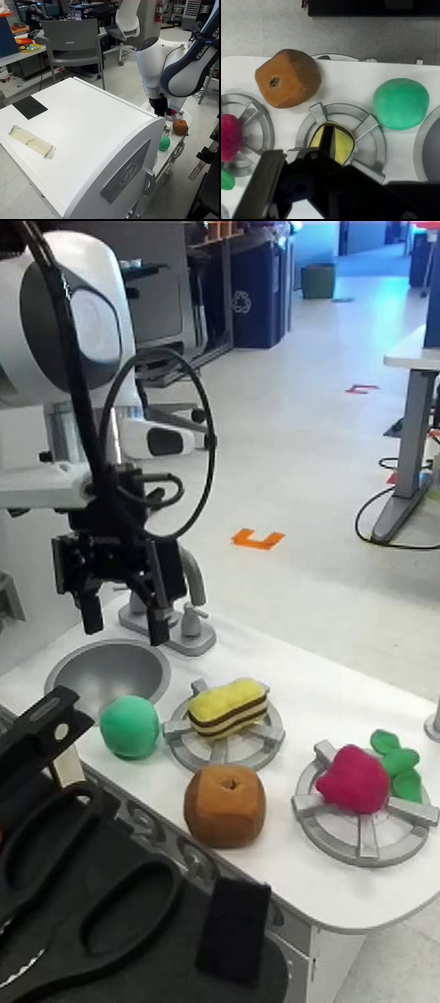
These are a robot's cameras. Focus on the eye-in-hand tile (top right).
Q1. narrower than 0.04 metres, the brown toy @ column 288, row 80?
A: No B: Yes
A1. A

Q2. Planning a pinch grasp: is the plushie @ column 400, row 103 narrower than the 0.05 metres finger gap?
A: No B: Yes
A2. A

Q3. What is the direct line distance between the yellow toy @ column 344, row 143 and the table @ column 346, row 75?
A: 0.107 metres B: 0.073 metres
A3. A

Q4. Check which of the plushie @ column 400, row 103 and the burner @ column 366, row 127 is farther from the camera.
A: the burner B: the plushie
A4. A

